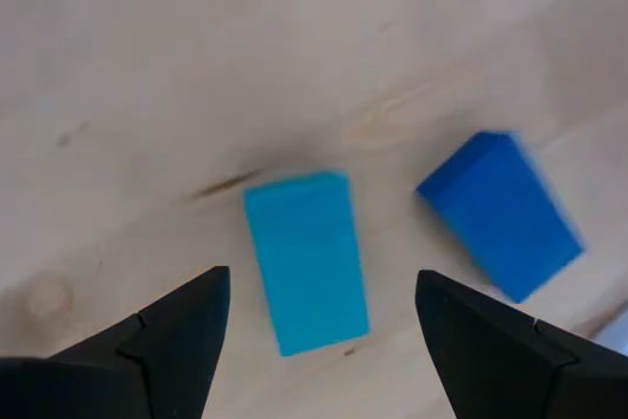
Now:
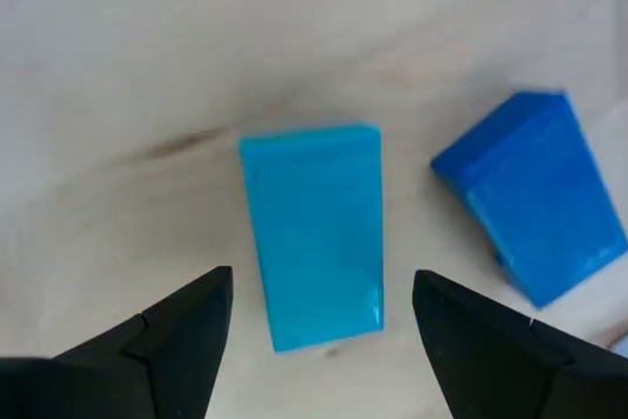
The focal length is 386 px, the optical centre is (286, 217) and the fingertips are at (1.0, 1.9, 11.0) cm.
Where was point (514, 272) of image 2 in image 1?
[489, 274]
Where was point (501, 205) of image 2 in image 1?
[471, 220]
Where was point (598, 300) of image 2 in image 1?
[572, 297]
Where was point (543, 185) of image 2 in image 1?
[503, 203]
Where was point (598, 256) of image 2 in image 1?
[556, 257]
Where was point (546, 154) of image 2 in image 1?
[502, 179]
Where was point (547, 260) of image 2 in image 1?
[515, 262]
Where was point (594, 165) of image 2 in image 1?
[543, 186]
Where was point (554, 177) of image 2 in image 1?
[511, 196]
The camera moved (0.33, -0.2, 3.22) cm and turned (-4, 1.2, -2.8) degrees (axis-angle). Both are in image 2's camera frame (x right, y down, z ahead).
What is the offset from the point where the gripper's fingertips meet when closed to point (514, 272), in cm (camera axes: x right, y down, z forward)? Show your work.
Match in image 1: (489, 274)
Lens distortion: small
Corrected for the turn = (489, 274) rotated by (4, -1.2, 2.8) degrees = (475, 256)
Disparity in x = 475 - 514 = -39 px
Pixels from centre = 475 - 286 = 189 px
Depth = (focal length * move right - pixels from centre * move ahead) / disparity = (386 * 0.33 - 189 * 3.22) / (-39) = (127.38 - 608.58) / (-39) = -481.2 / (-39) = 12.3 cm
Right of the camera = (x - centre x) * depth / focal length = (514 - 286) * 12.3 / 386 = 7.3 cm
Down from the camera = (y - centre y) * depth / focal length = (272 - 217) * 12.3 / 386 = 1.8 cm
Offset = (right, down, depth) - fingertips = (7.3, 1.8, 12.3) - (1.0, 1.9, 11.0) = (6.3, -0.1, 1.3) cm
Between the fingers? no
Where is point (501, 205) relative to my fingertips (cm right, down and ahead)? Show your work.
Match in image 1: (471, 220)
Lens distortion: small
Corrected for the turn = (471, 220) rotated by (4, -1.2, 2.8) degrees = (462, 202)
Disparity in x = 462 - 501 = -39 px
Pixels from centre = 462 - 286 = 176 px
Depth = (focal length * move right - pixels from centre * move ahead) / disparity = (386 * 0.33 - 176 * 3.22) / (-39) = (127.38 - 566.72) / (-39) = -439.34 / (-39) = 11.3 cm
Right of the camera = (x - centre x) * depth / focal length = (501 - 286) * 11.3 / 386 = 6.3 cm
Down from the camera = (y - centre y) * depth / focal length = (205 - 217) * 11.3 / 386 = -0.4 cm
Offset = (right, down, depth) - fingertips = (6.3, -0.4, 11.3) - (1.0, 1.9, 11.0) = (5.3, -2.3, 0.3) cm
Between the fingers? no
